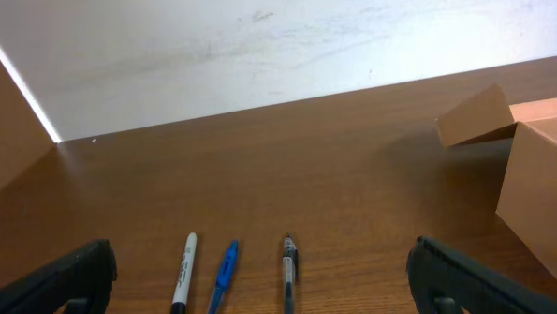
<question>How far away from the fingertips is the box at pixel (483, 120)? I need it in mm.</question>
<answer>290 mm.</answer>
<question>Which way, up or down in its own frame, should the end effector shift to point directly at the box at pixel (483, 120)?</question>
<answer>Down.</answer>
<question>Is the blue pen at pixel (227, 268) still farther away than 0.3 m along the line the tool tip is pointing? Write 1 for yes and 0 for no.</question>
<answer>0</answer>
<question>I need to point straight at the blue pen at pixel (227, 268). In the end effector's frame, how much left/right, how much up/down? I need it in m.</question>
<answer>Left 0.037 m and down 0.157 m.</answer>
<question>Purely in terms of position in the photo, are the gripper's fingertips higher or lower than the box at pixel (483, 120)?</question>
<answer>Lower.</answer>
